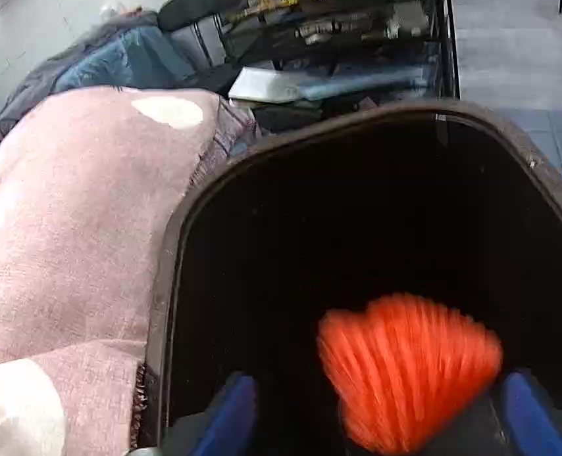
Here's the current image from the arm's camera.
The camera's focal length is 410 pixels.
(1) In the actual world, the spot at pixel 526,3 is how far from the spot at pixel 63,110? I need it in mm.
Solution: 3561mm
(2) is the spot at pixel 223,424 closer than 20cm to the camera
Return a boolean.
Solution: true
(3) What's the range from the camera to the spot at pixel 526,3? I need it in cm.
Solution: 255.3cm
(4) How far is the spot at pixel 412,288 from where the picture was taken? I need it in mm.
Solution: 334mm
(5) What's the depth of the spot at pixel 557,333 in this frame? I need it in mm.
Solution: 171mm
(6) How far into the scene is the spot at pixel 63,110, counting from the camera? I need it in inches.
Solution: 13.7in
